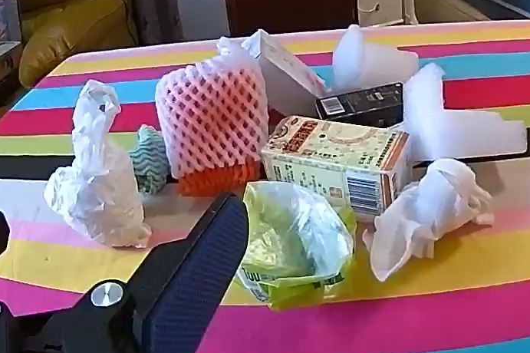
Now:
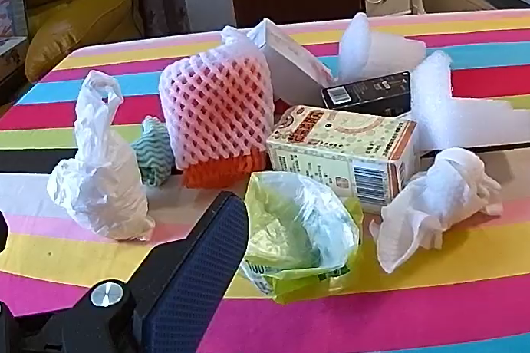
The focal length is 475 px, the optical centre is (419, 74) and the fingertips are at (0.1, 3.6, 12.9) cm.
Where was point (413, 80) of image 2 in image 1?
[406, 91]
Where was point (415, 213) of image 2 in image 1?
[407, 223]
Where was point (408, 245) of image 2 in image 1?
[401, 254]
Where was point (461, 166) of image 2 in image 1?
[453, 177]
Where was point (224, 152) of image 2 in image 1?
[219, 161]
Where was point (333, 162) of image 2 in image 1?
[327, 172]
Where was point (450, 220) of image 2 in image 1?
[442, 230]
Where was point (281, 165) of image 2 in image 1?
[276, 175]
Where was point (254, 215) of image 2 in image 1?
[252, 219]
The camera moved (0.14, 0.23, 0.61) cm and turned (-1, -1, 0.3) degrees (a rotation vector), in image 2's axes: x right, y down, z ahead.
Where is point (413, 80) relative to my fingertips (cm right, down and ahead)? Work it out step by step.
Match in image 1: (406, 91)
Lens distortion: small
Corrected for the turn = (406, 91) rotated by (1, 1, -0.3) degrees = (414, 83)
Shift in y = 83 - 80 = 3 px, too small to triangulate
Depth by eye ~ 36.0 cm
Right of the camera = (x - centre x) * depth / focal length = (413 - 419) * 36.0 / 475 = -0.5 cm
Down from the camera = (y - centre y) * depth / focal length = (80 - 74) * 36.0 / 475 = 0.5 cm
Offset = (right, down, depth) - fingertips = (-0.5, 0.5, 36.0) - (0.1, 3.6, 12.9) = (-0.6, -3.1, 23.1) cm
Would closing now pinch that exact spot? no
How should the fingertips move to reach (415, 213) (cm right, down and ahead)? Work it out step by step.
Match in image 1: (407, 223)
Lens distortion: small
Corrected for the turn = (407, 223) rotated by (1, 1, -0.3) degrees = (416, 214)
Shift in x = 416 - 415 = 1 px, too small to triangulate
Depth by eye ~ 27.1 cm
Right of the camera ~ -0.2 cm
Down from the camera ~ 8.2 cm
Offset = (right, down, depth) - fingertips = (-0.2, 8.2, 27.1) - (0.1, 3.6, 12.9) = (-0.3, 4.6, 14.2) cm
Would closing now pinch that exact spot? no
